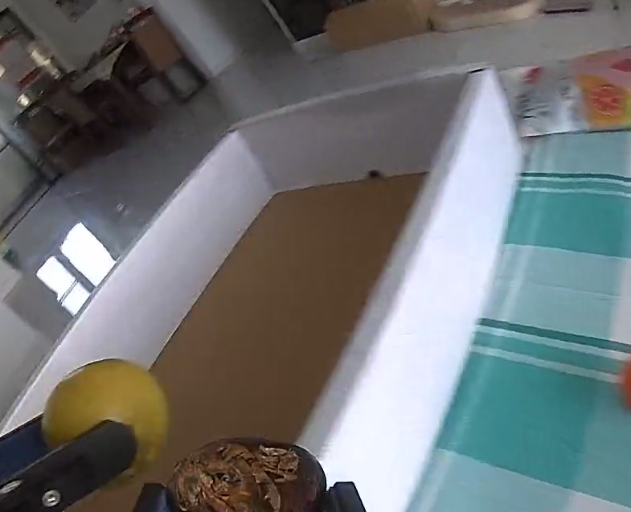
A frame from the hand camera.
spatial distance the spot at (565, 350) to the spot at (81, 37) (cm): 514.1
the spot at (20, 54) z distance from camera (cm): 434.1
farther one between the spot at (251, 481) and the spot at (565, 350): spot at (565, 350)
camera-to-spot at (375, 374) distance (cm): 20.9
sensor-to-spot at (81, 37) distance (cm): 420.8
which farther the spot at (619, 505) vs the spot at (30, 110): spot at (30, 110)
